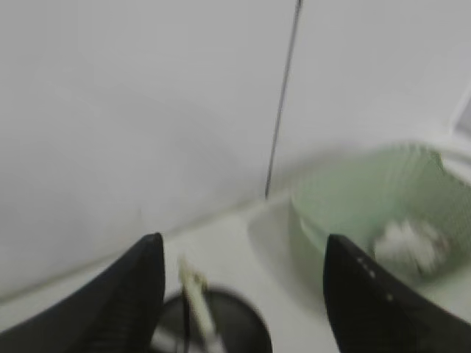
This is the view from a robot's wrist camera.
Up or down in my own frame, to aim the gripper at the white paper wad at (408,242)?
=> The gripper should go down.
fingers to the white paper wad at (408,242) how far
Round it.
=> 32 centimetres in a straight line.
